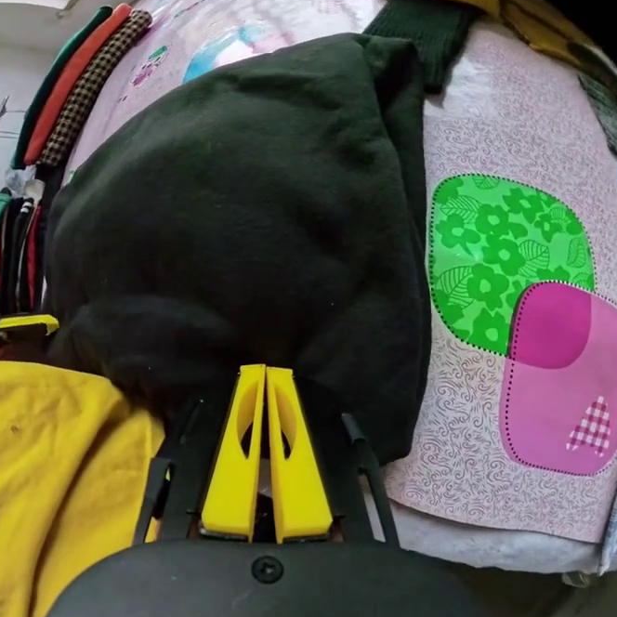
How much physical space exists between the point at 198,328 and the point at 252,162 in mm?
125

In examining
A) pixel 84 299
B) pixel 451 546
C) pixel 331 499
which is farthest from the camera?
pixel 84 299

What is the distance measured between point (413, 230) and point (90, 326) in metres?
0.29

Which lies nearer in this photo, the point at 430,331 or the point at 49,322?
the point at 430,331

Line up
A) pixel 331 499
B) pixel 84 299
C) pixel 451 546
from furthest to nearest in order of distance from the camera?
pixel 84 299 → pixel 451 546 → pixel 331 499

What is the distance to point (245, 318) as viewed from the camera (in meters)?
0.17

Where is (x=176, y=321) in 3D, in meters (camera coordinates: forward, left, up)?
(0.175, 0.097, -0.007)

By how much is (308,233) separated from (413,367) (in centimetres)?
10.0

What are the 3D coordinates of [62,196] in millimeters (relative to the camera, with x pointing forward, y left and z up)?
(314, 422, 238)

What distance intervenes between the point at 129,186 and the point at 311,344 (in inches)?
8.63

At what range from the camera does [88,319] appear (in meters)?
0.20

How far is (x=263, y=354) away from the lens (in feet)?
0.55

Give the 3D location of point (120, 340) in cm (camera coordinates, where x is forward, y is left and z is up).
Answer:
(18.4, 16.3, -2.1)

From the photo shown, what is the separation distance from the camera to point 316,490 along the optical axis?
58 mm

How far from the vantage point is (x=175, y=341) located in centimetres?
17.4

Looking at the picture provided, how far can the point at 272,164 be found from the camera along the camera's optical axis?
166mm

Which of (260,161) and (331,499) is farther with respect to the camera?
(260,161)

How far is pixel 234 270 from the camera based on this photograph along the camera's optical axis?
0.17m

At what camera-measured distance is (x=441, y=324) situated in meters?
0.16

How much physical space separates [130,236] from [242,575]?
0.24 meters

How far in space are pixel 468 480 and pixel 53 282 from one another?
0.53 metres

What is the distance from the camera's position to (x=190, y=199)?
0.585 ft

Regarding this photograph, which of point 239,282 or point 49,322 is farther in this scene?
point 49,322
